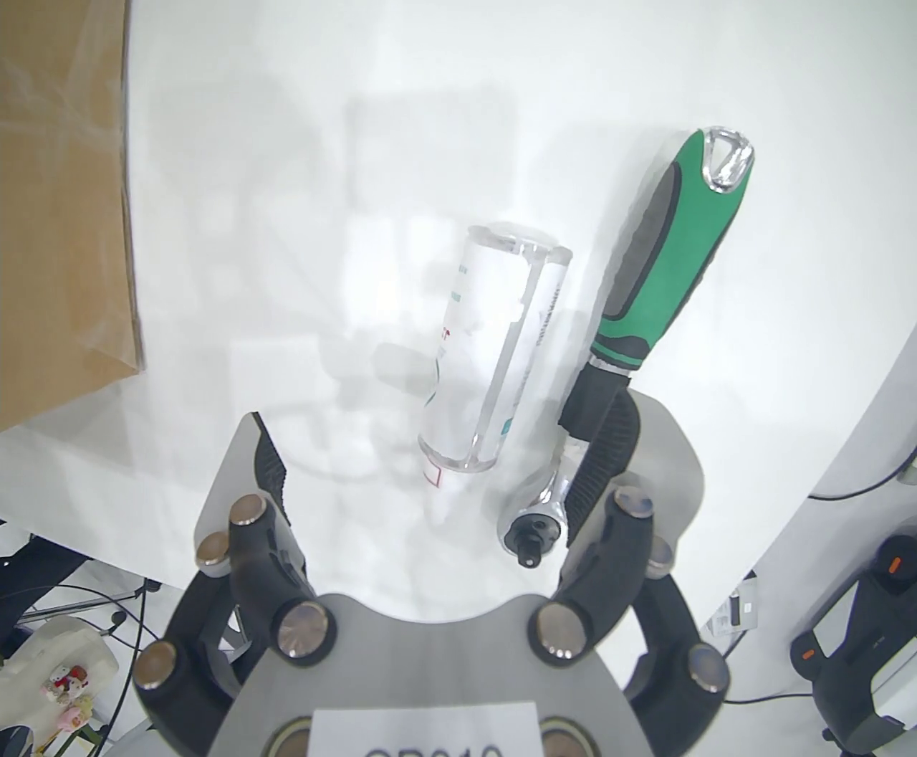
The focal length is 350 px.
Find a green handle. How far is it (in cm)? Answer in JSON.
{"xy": [683, 227], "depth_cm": 11.2}
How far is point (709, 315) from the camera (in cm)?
14.4
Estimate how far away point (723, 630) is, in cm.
85.4
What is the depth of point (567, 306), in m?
0.153
